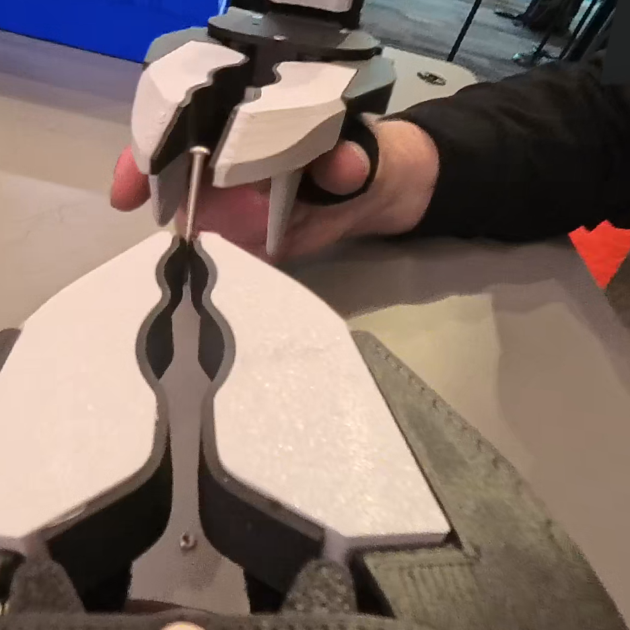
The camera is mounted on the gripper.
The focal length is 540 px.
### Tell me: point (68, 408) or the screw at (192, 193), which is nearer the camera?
point (68, 408)

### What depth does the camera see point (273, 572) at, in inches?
3

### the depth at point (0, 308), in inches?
9

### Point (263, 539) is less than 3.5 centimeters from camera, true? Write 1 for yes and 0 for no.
0

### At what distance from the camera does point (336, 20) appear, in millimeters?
249

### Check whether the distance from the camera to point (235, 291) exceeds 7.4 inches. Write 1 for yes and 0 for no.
0

